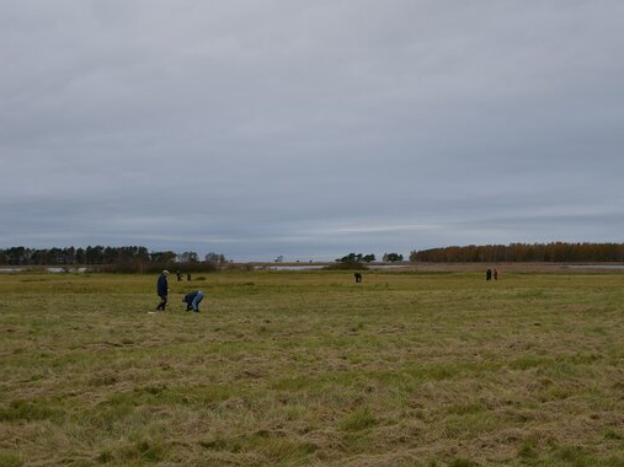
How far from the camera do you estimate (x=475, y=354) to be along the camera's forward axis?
13.4 m

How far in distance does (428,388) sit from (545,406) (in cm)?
208

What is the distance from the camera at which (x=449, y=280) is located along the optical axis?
247 ft

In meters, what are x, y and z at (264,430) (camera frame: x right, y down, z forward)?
(-0.70, 2.91, 7.39)

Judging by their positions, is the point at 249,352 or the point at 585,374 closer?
the point at 585,374

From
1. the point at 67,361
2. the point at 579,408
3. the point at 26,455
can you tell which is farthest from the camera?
the point at 67,361

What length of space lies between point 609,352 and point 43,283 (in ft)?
240

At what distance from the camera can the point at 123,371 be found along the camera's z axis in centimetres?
1152

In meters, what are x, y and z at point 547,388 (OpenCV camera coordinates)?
(4.54, 3.02, 9.64)

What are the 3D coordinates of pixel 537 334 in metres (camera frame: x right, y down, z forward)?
(7.57, 3.45, 16.92)

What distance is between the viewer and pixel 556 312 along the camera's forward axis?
25039 millimetres

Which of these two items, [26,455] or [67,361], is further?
[67,361]

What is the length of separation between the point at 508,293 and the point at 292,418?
3463 centimetres

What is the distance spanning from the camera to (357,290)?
162 ft

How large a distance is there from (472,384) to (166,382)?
618 centimetres

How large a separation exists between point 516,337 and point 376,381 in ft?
26.1

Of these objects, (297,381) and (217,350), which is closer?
(297,381)

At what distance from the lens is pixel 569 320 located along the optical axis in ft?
70.2

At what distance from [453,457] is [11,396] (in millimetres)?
8186

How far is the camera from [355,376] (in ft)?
35.9

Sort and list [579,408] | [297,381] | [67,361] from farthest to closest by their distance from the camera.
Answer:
[67,361]
[297,381]
[579,408]

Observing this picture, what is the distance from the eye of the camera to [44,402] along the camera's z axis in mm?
9199

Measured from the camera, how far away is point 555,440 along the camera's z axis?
6824 mm
